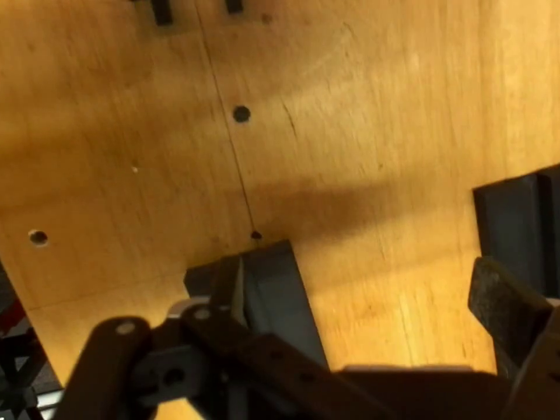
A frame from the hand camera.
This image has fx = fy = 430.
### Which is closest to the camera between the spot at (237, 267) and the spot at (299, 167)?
The spot at (237, 267)

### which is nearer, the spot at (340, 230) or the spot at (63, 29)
The spot at (63, 29)

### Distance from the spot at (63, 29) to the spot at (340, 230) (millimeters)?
179 millimetres

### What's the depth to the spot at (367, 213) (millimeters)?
253 millimetres

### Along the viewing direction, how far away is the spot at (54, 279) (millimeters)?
246 millimetres

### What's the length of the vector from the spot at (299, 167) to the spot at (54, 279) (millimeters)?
155 millimetres

